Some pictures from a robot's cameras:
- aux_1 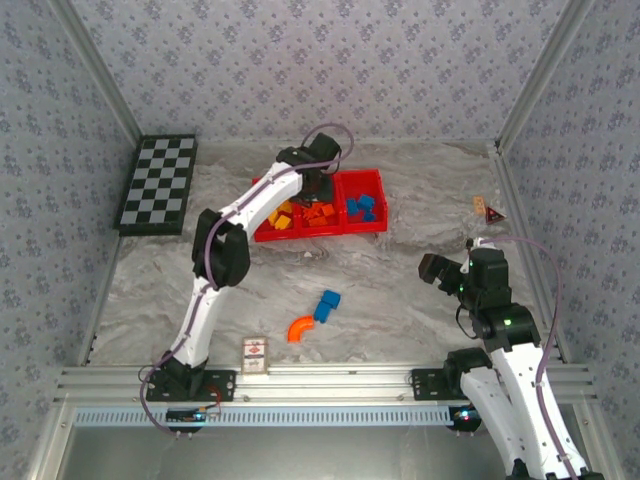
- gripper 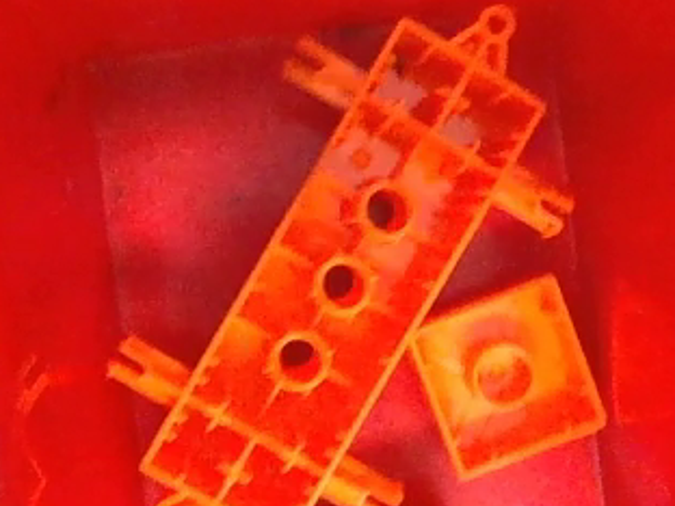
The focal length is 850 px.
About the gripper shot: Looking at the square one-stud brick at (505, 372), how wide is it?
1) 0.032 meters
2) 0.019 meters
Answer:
1)
